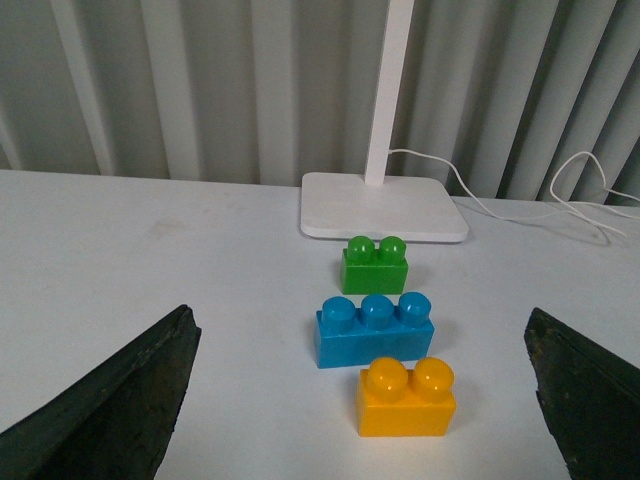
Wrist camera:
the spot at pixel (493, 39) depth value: 56.3 centimeters.
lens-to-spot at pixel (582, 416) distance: 8.0 centimeters.
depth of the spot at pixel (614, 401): 7.2 centimeters.
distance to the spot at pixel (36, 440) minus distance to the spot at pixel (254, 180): -64.2 centimeters.
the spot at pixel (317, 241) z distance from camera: 50.6 centimeters.
